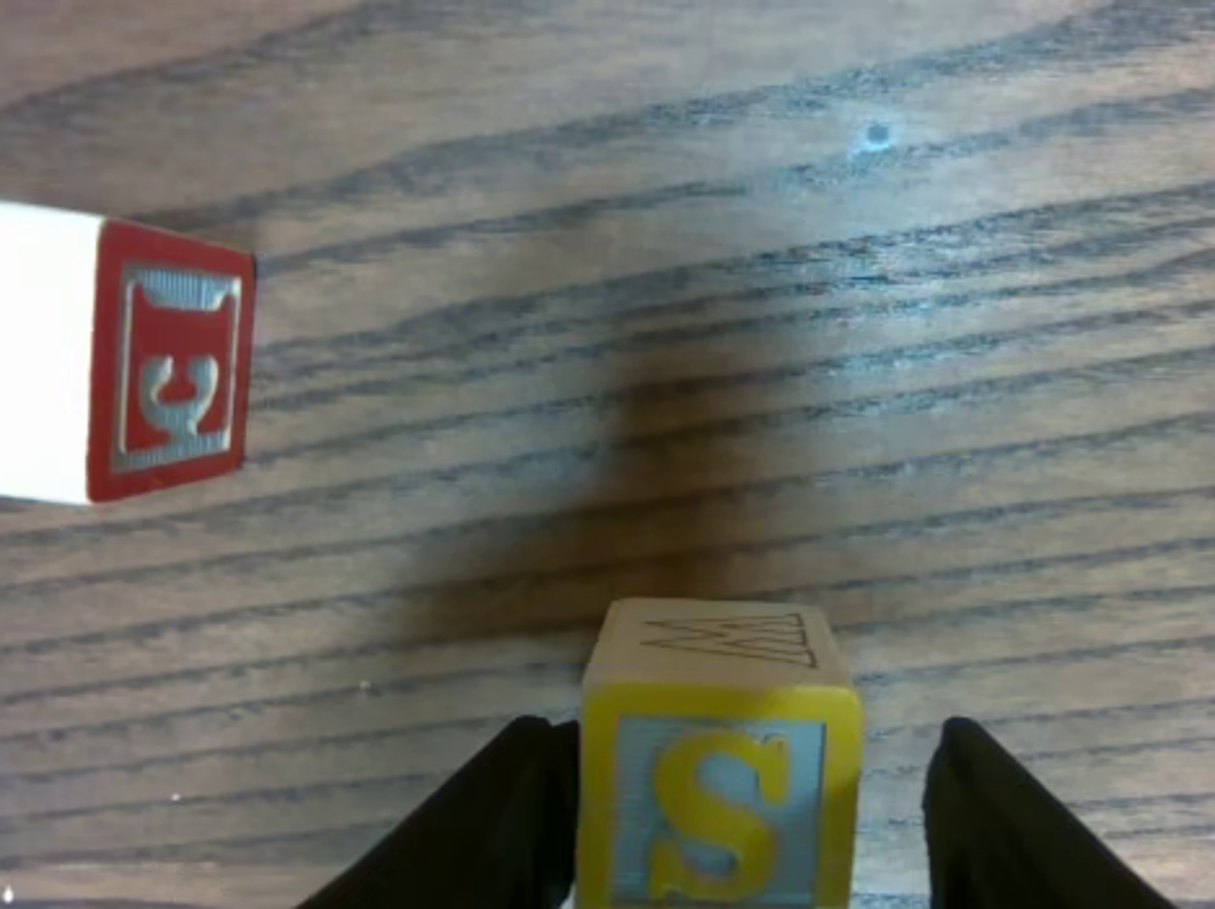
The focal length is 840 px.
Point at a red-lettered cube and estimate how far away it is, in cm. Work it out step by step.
Position in the image: (68, 312)
Edges: (47, 497), (81, 214)
Span in the image = √((81 - 47)² + (497 - 214)²) = 285 px
Physical span ≈ 2.9 cm
Depth = focal length · physical span / span in the image = 840 · 2.9 / 285 = 8.5 cm
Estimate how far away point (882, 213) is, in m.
0.112
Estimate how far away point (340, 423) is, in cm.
11.4
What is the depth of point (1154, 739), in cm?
12.1
